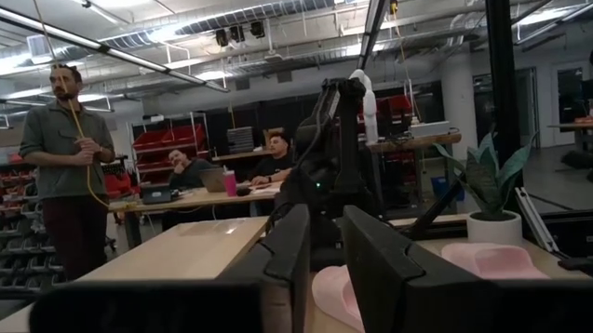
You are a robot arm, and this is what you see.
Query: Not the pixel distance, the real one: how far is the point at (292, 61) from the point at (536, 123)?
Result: ~398 cm
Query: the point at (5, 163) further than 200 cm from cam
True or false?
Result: True
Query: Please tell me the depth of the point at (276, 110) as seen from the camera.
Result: ~495 cm
